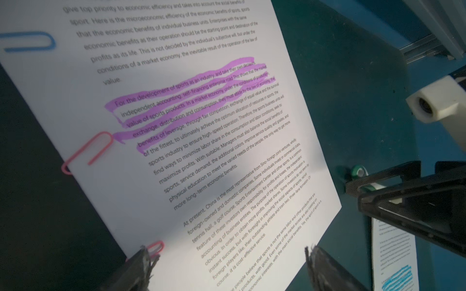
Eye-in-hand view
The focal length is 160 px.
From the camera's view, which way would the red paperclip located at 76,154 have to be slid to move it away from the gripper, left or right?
left
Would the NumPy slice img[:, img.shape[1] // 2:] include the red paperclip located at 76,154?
no
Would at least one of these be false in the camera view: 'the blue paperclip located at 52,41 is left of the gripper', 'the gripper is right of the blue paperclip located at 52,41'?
no
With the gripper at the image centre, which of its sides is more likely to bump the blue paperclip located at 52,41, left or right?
left
